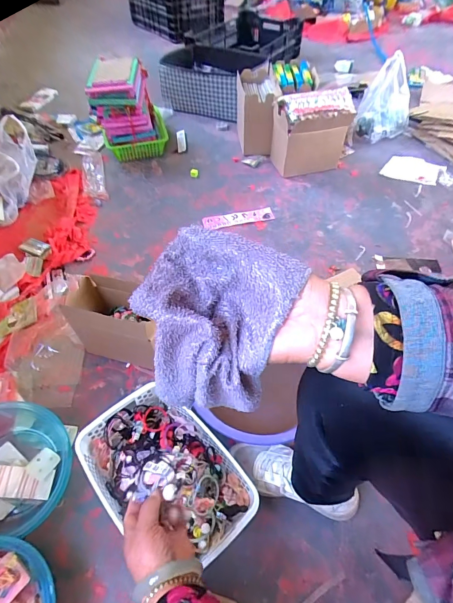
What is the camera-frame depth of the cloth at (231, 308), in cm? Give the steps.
Opposite edges: (237, 235), (167, 404)
True size parallel to the image plane ≈ 15.1 cm
Size in pixels = √((237 − 167)² + (404 − 235)²) = 183 px
Focal length ≈ 350 px
Depth = focal length × true size ÷ size in pixels = 350 × 15.1 ÷ 183 = 28.9 cm
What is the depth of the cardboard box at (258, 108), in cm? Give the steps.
Opposite edges: (255, 67), (255, 156)
True size parallel to the image plane ≈ 35.5 cm
Size in pixels = 156 − 67 = 89 px
Depth = focal length × true size ÷ size in pixels = 350 × 35.5 ÷ 89 = 139.6 cm
